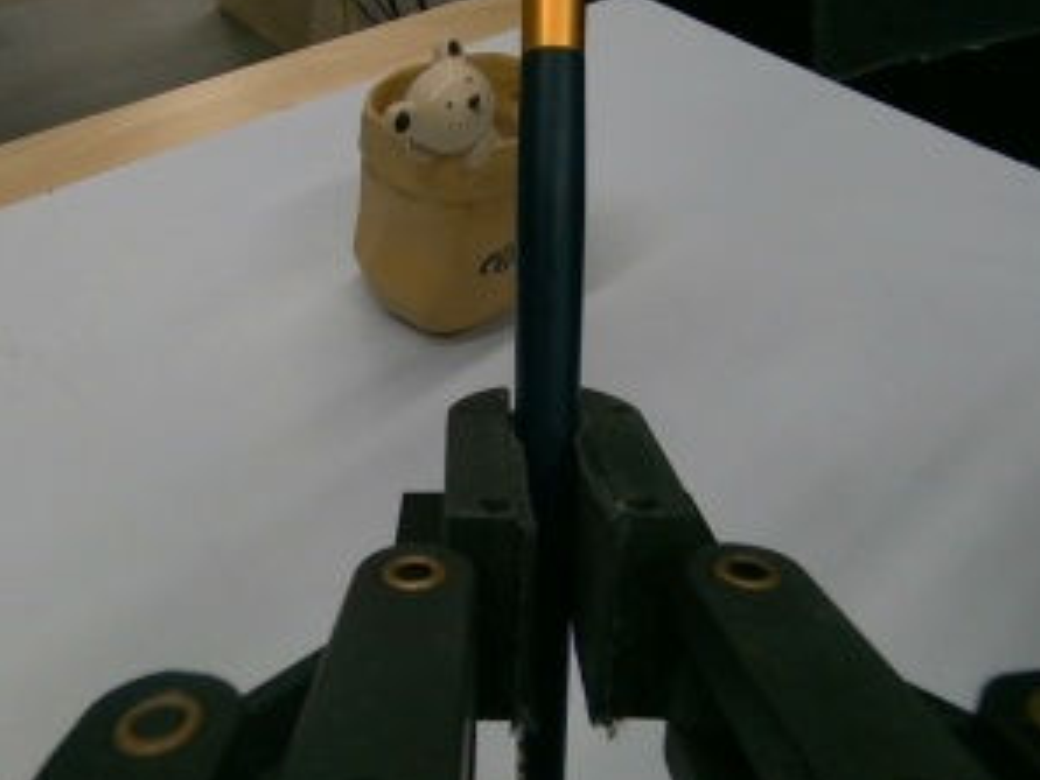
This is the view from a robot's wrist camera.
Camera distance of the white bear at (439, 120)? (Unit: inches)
8.8 inches.

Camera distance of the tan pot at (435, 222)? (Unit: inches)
10.1 inches.

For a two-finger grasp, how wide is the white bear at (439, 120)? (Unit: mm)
Approximately 31 millimetres.

